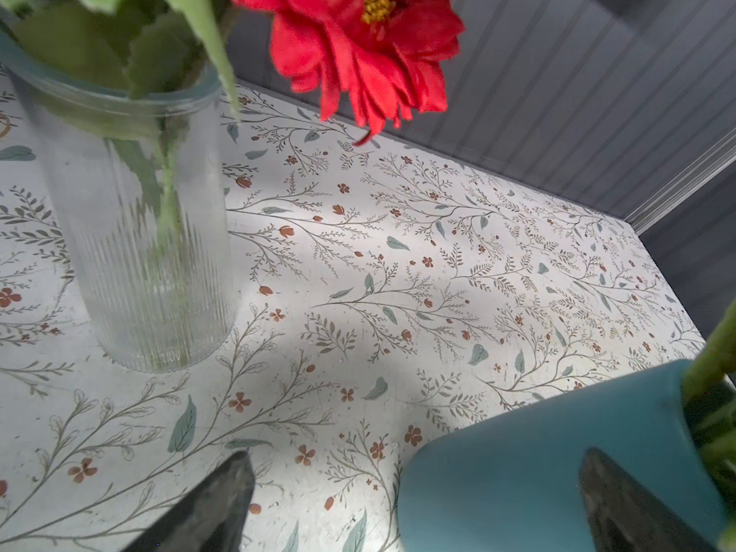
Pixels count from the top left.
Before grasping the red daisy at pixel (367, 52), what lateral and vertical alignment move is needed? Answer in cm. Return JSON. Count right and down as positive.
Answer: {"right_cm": -1, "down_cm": -10}
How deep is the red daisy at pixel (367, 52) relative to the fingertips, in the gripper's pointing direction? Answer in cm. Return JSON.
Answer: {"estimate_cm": 4}
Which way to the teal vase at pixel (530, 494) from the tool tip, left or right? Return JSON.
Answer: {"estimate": "right"}
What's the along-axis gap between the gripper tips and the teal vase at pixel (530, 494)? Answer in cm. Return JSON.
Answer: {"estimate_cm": 3}
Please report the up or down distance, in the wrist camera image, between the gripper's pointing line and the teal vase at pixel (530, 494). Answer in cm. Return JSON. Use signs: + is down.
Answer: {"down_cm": 6}
